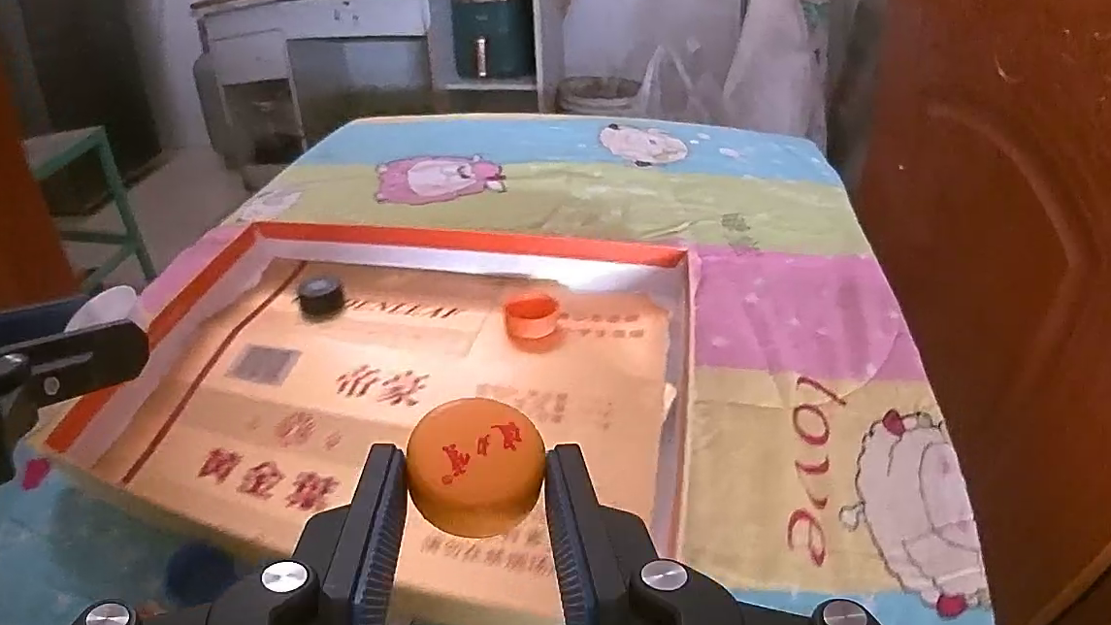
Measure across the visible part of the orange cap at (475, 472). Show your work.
Physical size ~ 3.0 cm
Endpoints: (475, 398), (475, 537)
Apparent size = 537 - 398 = 139 px
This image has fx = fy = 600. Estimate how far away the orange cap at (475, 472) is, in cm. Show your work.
Depth = focal length * physical size / apparent size = 600 * 3.0 / 139 = 12.9 cm
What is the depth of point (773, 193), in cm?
46.1
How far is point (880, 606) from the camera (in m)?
0.179
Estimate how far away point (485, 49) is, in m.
1.699
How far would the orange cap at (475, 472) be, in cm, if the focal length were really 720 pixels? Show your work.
Depth = focal length * physical size / apparent size = 720 * 3.0 / 139 = 15.5 cm
